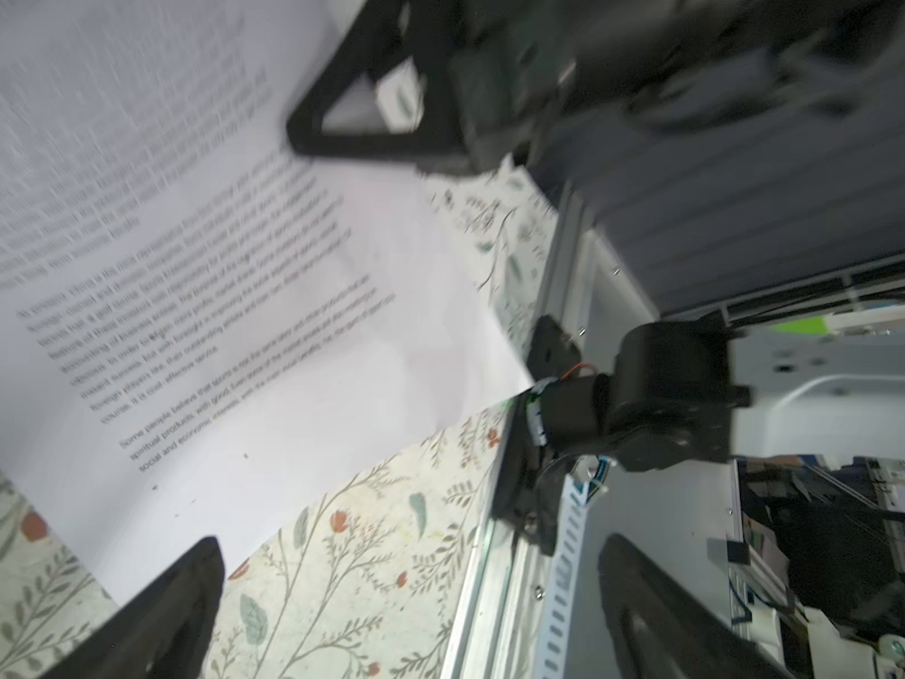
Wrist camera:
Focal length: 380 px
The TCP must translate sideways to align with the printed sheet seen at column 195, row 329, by 10 centimeters left.
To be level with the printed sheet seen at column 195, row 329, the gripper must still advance 10 centimeters.
